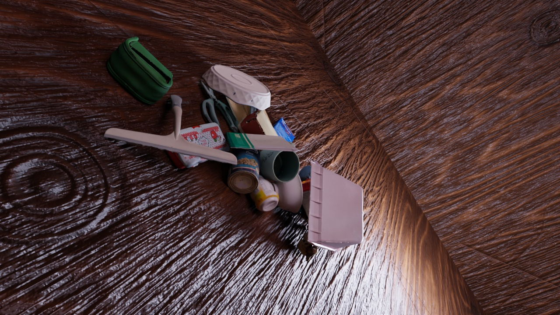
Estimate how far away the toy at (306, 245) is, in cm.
111.8
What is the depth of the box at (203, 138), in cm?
90.1
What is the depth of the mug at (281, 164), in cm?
104.5
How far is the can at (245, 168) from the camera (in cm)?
97.9
